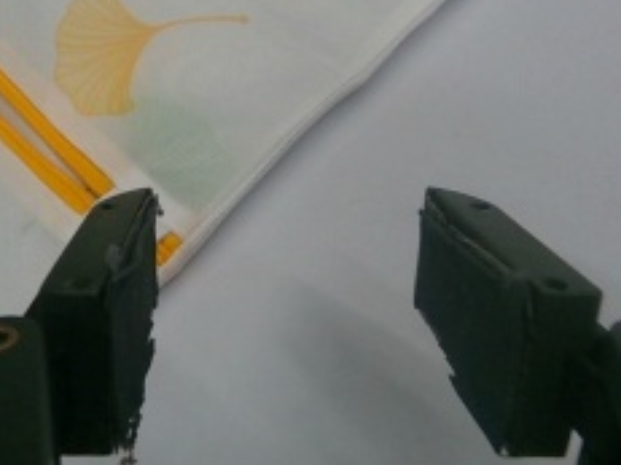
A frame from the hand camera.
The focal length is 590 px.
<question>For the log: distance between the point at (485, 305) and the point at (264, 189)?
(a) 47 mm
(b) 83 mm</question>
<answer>b</answer>
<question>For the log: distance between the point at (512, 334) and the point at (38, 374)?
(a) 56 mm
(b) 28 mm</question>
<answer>a</answer>
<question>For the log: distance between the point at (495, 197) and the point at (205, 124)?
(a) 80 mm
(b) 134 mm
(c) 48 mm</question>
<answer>a</answer>
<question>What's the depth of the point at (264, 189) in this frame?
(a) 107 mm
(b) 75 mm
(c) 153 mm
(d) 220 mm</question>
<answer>c</answer>
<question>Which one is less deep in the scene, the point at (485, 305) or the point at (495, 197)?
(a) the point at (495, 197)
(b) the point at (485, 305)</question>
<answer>b</answer>
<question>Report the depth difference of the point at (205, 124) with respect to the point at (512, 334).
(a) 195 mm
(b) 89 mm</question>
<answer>b</answer>
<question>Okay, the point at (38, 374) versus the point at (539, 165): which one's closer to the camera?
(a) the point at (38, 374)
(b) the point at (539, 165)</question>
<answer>a</answer>
